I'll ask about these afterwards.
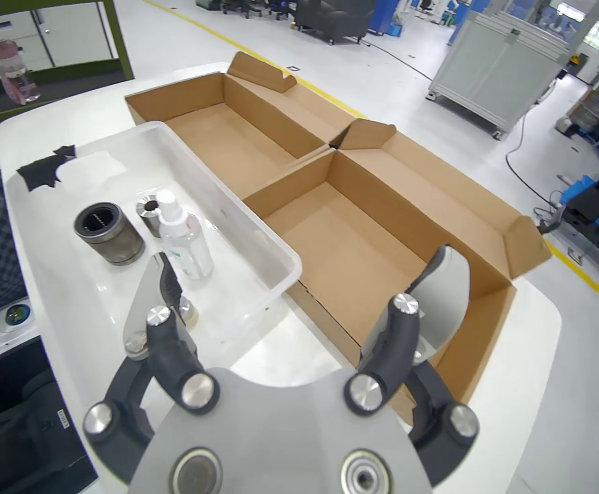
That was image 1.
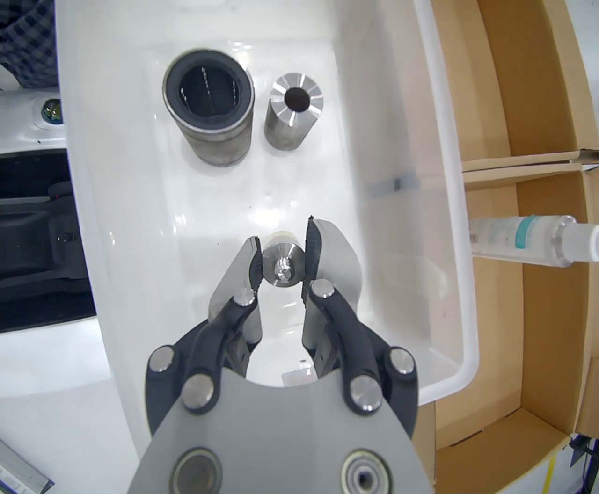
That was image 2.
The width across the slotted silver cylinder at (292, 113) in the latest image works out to 35 mm.
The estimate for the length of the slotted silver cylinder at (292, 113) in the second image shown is 59 mm.
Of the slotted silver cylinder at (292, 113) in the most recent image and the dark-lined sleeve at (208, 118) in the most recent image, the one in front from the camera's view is the dark-lined sleeve.
